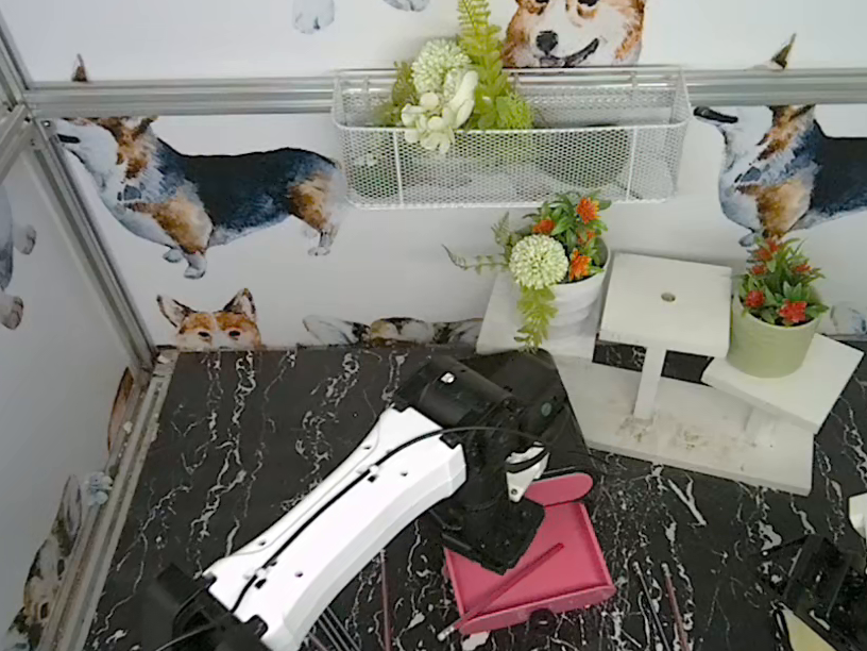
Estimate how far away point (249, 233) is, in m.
1.112
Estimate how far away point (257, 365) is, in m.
1.228
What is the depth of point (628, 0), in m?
0.894
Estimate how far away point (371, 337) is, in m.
1.262
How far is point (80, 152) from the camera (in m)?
1.016
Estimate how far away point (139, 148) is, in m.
1.006
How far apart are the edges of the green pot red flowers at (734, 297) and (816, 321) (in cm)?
9.6
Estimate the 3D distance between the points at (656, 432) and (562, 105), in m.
0.454
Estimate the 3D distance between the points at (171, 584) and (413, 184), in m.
0.575
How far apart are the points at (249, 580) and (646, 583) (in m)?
0.613
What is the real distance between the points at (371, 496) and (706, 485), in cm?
67.6
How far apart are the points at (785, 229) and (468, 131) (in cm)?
53.2
